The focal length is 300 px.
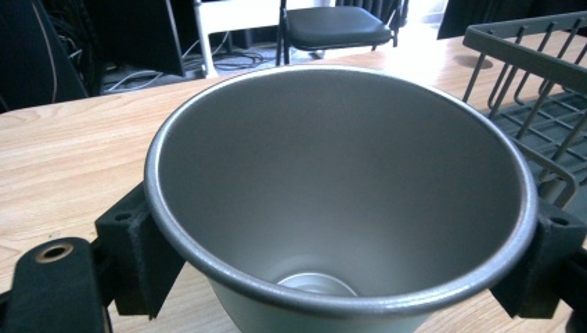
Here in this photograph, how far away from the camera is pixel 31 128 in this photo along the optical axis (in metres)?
0.278

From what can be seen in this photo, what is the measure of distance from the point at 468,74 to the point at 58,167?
441mm

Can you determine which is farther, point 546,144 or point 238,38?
point 238,38

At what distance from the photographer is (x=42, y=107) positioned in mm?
308

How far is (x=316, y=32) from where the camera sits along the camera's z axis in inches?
39.72

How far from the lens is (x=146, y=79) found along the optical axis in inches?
68.13

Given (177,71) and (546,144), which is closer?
(546,144)

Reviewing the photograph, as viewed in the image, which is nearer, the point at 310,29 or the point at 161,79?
the point at 310,29

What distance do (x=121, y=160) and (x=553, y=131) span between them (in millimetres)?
320

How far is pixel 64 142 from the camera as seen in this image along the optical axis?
0.262 metres

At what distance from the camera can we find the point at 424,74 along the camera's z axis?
371 mm

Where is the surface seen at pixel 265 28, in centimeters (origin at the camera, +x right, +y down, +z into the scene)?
(-19.2, -92.9, 201.7)

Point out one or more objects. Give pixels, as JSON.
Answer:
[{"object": "metal cup", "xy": [339, 201]}]

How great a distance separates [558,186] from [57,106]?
1.389ft

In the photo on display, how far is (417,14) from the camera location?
2323 millimetres

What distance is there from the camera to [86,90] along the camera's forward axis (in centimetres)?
134.8

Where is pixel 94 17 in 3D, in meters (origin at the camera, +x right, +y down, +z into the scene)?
(-1.039, -0.780, 1.557)

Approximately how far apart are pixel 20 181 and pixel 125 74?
1.842 m
